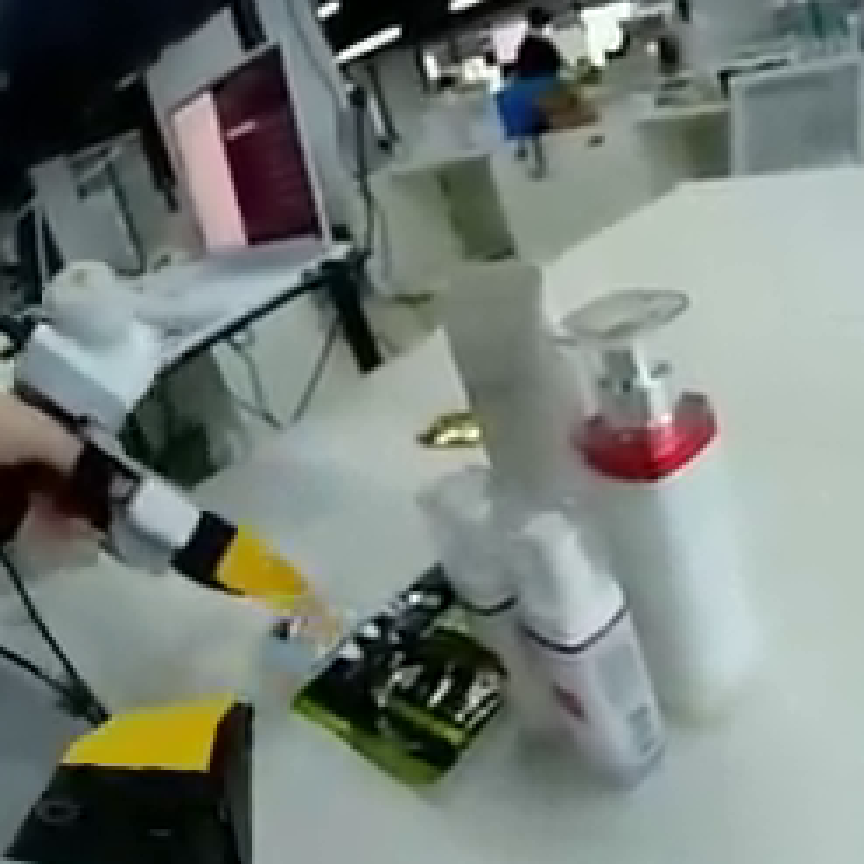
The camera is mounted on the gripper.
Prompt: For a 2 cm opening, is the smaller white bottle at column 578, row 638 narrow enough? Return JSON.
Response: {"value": false}

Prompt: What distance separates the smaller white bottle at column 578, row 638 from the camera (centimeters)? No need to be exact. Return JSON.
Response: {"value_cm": 22}

